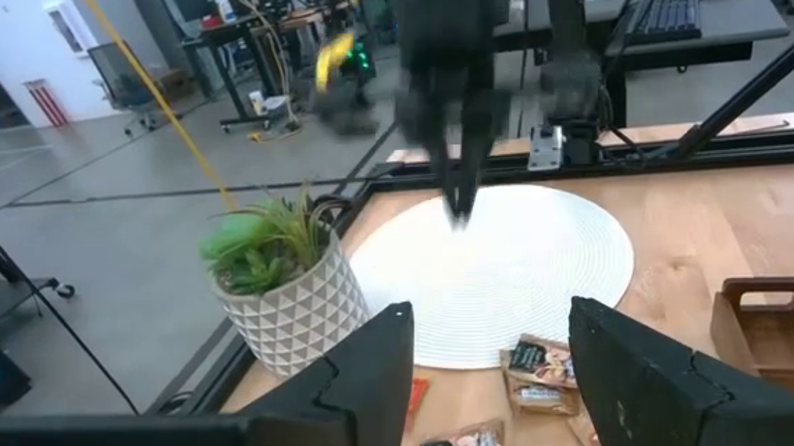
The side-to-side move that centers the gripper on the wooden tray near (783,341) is 11.2 inches right.
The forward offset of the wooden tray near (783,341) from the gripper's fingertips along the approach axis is 9.5 inches.
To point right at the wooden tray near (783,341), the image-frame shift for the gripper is down.
